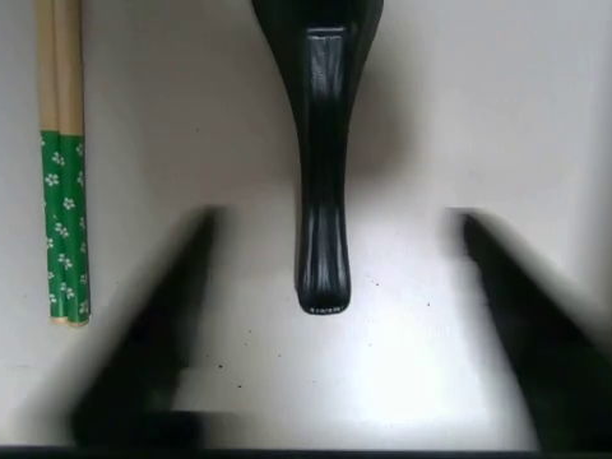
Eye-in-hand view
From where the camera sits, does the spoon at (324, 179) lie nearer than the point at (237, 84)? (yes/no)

yes

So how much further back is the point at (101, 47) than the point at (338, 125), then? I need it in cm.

3 centimetres farther.

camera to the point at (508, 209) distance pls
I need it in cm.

About 18 centimetres from the camera.

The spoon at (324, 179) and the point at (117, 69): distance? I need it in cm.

That's roughly 9 centimetres.

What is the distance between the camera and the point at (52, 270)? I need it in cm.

About 16 centimetres from the camera.

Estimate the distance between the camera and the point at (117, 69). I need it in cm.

The point at (117, 69) sits about 16 centimetres away.

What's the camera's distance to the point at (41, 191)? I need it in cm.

Roughly 17 centimetres.

